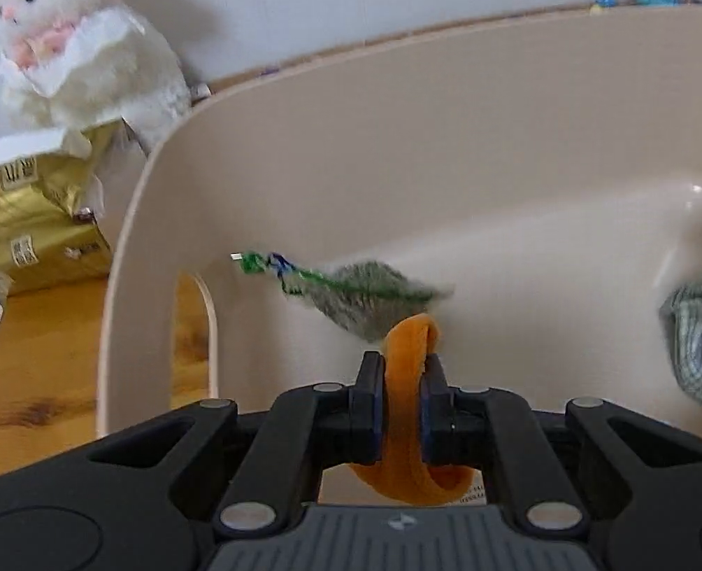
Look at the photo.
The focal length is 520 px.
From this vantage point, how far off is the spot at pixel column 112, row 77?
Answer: 326 mm from the camera.
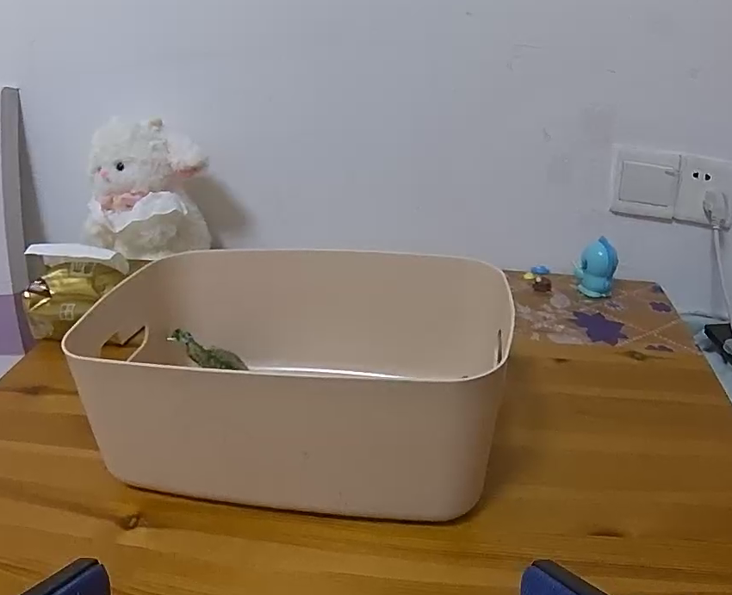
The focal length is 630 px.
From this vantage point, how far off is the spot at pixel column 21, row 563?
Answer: 360 mm from the camera.
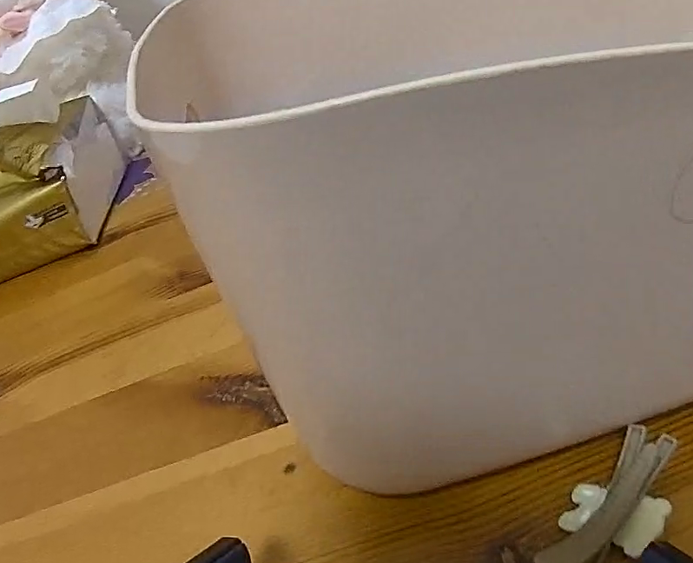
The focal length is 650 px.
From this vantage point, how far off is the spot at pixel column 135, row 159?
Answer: 433 mm from the camera.
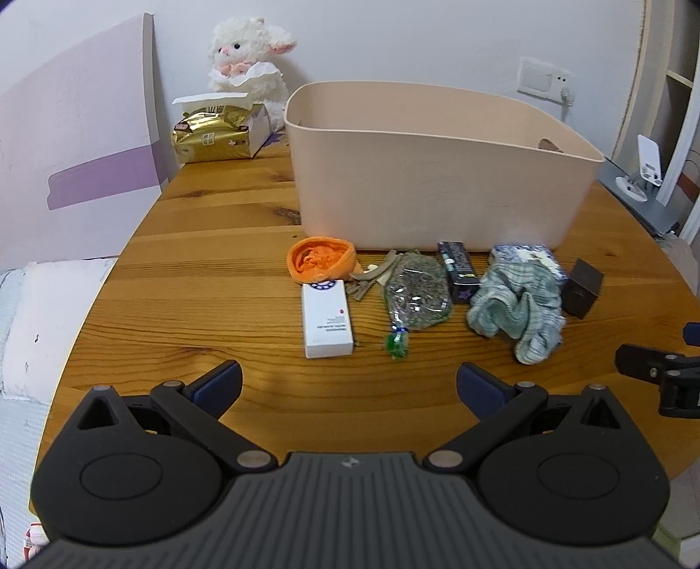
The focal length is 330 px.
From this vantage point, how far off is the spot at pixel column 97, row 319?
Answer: 231 mm from the camera.
